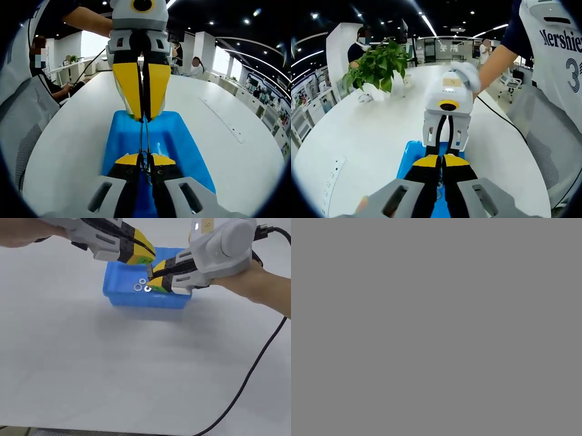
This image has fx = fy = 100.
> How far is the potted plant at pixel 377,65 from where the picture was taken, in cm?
Roughly 36 cm.
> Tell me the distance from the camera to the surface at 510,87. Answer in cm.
That's 171 cm.
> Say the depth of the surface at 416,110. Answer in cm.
43 cm.
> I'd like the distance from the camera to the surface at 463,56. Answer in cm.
I'd say 521 cm.
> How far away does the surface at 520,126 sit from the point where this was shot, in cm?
Its depth is about 29 cm.
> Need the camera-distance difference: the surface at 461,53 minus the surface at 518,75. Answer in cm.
My estimate is 230 cm.
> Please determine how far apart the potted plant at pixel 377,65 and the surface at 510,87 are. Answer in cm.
Looks like 226 cm.
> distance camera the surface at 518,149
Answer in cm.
Maybe 21 cm.
